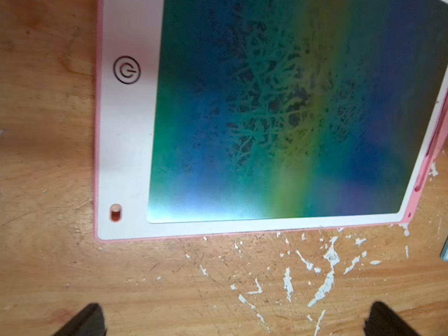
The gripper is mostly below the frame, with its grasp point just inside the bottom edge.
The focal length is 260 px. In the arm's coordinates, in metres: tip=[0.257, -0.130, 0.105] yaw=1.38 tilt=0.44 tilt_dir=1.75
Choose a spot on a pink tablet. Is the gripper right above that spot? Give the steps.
Pink tablet: at (282, 57)
Spot straight below the gripper: (180, 212)
Offset right in the image ≈ 0.070 m
Offset up in the image ≈ 0.088 m
Image right, in the arm's axes = (cos(yaw), sin(yaw)) = (cos(1.38), sin(1.38)) = (0.190, 0.982)
Image up, in the arm's axes = (-sin(yaw), cos(yaw)) = (-0.982, 0.190)
Move = offset right * image right + offset up * image up = 0.070 * (0.190, 0.982) + 0.088 * (-0.982, 0.190) = (-0.073, 0.085) m
Goal = tip + move = (0.257, -0.130) + (-0.073, 0.085) = (0.184, -0.045) m
Length of the move = sqrt((-0.073)^2 + 0.085^2) = 0.112 m
Lined up (within 0.02 m)? 0.112 >= 0.02, so no
